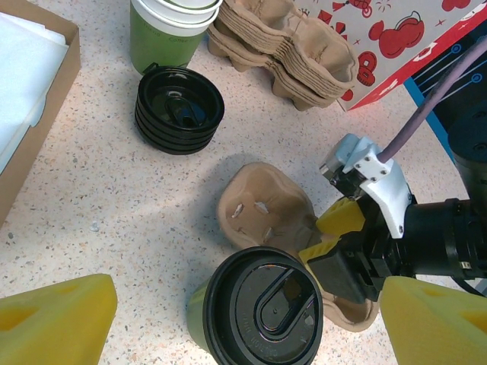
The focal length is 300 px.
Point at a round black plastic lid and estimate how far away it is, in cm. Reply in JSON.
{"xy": [179, 98], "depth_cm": 32.3}
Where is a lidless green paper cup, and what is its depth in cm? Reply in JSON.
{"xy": [161, 41], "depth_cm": 29.2}
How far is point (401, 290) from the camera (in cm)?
8.2
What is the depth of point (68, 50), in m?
0.274
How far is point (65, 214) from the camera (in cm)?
27.0
